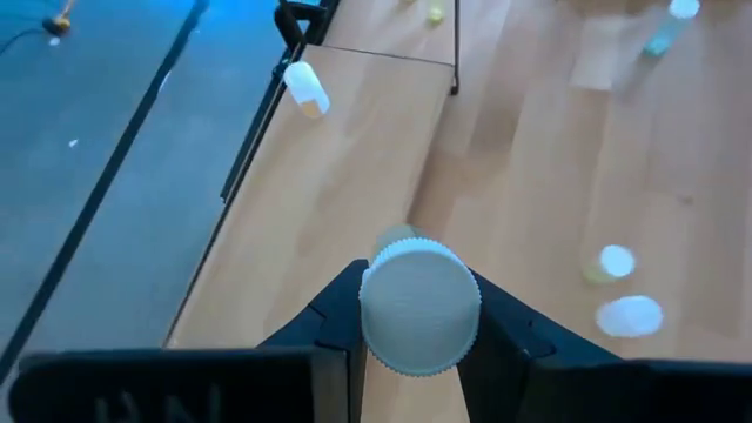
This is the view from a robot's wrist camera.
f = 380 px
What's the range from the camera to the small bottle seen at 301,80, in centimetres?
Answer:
~39.9 cm
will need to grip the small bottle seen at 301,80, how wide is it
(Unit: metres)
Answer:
~0.035 m
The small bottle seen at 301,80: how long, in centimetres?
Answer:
~6.6 cm
